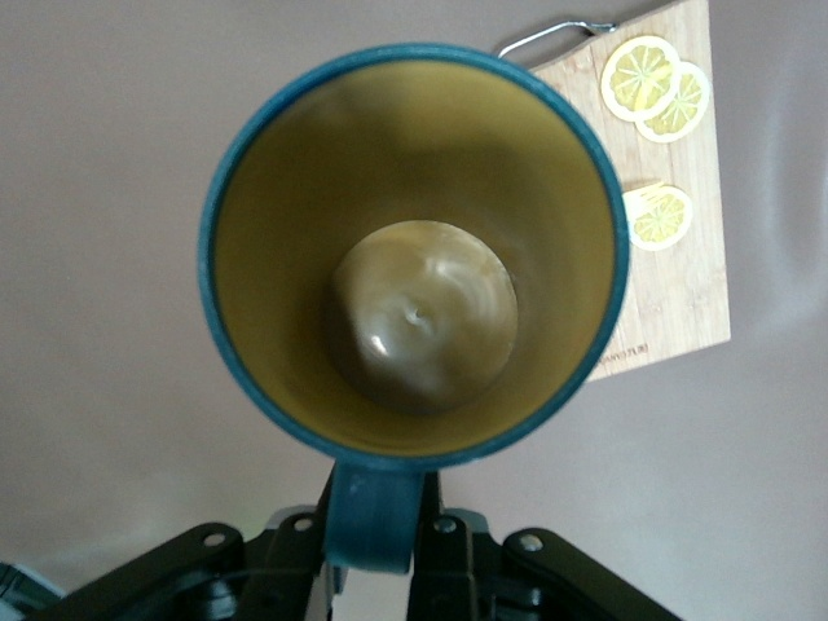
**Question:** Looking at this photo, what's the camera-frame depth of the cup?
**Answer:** Close to 190 millimeters.

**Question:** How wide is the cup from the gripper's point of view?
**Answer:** Something like 84 millimeters.

